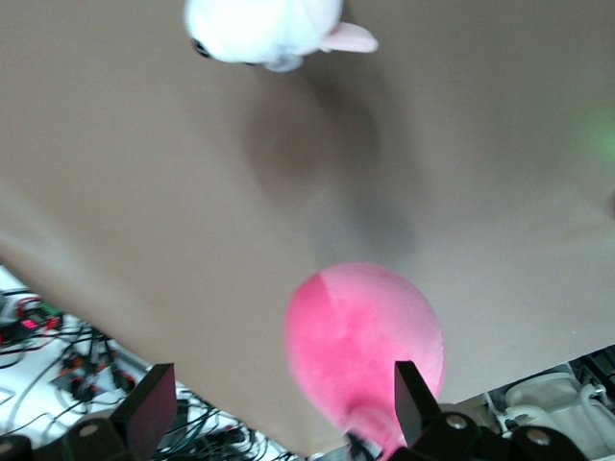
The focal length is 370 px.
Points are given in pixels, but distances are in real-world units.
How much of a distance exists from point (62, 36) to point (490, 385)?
1263 mm

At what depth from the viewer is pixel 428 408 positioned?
113 millimetres

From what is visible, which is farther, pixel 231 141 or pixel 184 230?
pixel 184 230

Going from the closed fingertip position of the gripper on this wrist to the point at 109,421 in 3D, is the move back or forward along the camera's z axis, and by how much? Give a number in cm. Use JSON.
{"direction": "back", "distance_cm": 5.4}

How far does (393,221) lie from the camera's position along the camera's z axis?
60.4cm

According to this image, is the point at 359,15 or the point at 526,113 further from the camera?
the point at 526,113

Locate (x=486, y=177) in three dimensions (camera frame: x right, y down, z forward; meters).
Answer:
(0.277, -0.086, 0.580)

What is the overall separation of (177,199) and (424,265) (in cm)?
44.7

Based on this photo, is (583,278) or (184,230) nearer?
(184,230)

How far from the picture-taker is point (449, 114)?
1.631ft

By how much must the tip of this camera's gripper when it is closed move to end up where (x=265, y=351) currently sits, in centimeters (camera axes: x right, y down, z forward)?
(-8.1, 19.0, 60.7)

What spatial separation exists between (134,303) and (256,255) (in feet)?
0.725

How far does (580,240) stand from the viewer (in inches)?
28.67

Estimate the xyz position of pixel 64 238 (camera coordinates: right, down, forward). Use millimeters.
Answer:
(-339, 9, 511)

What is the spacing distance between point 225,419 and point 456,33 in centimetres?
94.4

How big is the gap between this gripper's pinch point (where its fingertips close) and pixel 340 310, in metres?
0.179

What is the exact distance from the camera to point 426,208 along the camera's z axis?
59.9cm

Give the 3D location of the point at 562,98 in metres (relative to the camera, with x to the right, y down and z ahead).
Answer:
(0.352, -0.186, 0.513)

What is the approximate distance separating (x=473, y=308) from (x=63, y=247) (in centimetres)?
78.0

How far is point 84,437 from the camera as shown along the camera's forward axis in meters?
0.100

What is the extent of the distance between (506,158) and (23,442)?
62.3 centimetres

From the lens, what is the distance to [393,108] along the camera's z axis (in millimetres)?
475

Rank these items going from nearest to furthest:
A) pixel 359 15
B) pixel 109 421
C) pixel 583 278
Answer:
pixel 109 421 → pixel 359 15 → pixel 583 278

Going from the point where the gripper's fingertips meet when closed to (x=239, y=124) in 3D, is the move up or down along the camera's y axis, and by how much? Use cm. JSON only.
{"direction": "up", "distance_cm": 19.1}

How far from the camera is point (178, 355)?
0.724m

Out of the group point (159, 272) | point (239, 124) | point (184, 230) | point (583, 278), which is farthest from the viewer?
point (583, 278)

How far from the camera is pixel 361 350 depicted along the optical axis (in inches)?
12.47
